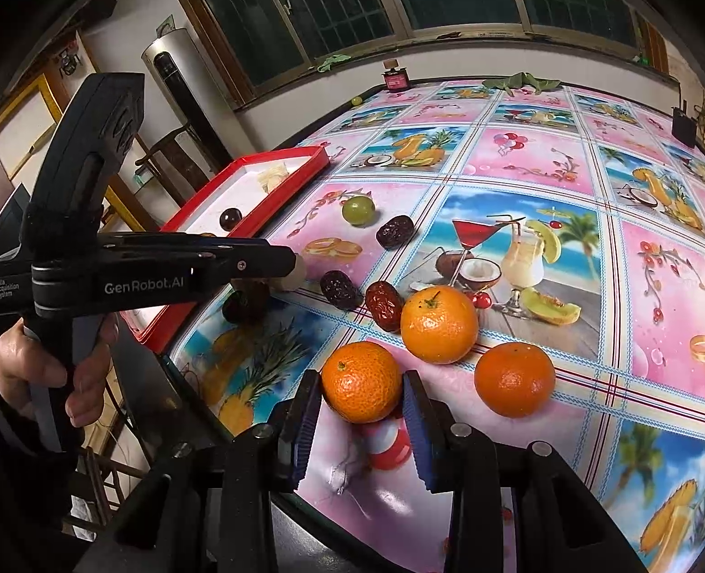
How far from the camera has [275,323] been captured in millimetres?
185

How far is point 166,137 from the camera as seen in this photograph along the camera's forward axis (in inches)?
49.09

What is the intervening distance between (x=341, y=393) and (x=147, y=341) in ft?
0.640

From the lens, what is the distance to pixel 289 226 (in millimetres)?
268

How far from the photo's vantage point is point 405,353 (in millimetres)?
138

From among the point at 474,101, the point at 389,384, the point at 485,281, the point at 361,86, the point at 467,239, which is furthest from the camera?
the point at 361,86

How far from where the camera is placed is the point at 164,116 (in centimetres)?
136.7

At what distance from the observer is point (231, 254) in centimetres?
12.0

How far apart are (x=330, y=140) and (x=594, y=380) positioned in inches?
18.43

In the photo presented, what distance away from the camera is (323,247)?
22.2cm

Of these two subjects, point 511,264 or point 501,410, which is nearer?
point 501,410

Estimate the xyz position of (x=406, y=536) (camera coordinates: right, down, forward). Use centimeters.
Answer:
(2.1, 10.1, 7.8)

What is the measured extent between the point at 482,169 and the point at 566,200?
85mm

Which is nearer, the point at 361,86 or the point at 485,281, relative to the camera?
the point at 485,281

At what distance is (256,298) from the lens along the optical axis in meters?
0.189

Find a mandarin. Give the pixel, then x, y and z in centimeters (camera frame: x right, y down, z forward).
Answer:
(360, 382), at (0.3, 3.7, 10.3)

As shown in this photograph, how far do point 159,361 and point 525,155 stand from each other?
402 millimetres

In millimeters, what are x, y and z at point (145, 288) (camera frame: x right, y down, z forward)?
(-74, -1, 79)
